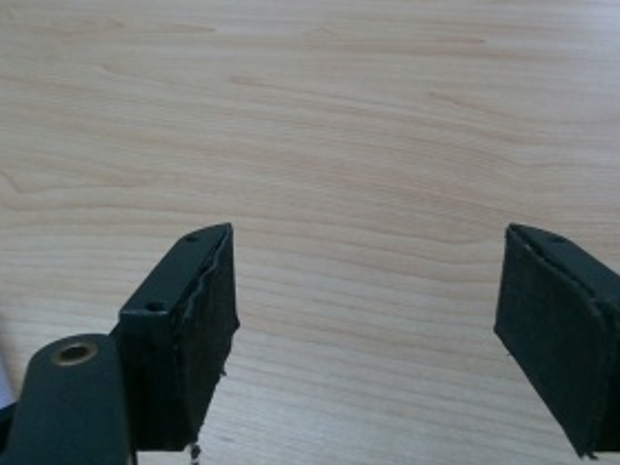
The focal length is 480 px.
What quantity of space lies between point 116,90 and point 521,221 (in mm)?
237

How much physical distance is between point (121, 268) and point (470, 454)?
0.491 feet

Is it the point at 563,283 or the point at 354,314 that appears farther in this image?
the point at 354,314

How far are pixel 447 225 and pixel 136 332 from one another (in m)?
0.152

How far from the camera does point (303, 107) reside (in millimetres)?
258

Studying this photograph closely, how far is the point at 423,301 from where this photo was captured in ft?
0.579

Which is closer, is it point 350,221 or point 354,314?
point 354,314

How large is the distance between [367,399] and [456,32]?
0.231 meters

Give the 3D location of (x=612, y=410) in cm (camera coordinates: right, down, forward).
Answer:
(4.4, 2.6, 6.9)

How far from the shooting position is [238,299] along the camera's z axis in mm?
187

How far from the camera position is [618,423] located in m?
0.070

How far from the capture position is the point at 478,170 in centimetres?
21.4

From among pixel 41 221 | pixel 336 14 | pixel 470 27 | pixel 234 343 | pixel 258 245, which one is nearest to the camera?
pixel 234 343

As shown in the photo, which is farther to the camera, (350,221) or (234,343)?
(350,221)

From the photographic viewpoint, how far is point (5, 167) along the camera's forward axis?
10.08 inches

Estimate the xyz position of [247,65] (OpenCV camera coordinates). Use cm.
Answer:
(-3.7, -10.1, 29.2)

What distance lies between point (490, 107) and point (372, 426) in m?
0.169

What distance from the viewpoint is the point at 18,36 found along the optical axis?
0.351 m

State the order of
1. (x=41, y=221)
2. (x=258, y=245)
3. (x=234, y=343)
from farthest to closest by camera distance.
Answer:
(x=41, y=221)
(x=258, y=245)
(x=234, y=343)

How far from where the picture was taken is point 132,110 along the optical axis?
275 mm

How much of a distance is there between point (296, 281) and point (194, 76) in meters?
0.164

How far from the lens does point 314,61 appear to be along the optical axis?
0.937 feet

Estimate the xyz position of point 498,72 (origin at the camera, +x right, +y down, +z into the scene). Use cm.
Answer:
(10.3, -8.7, 25.8)
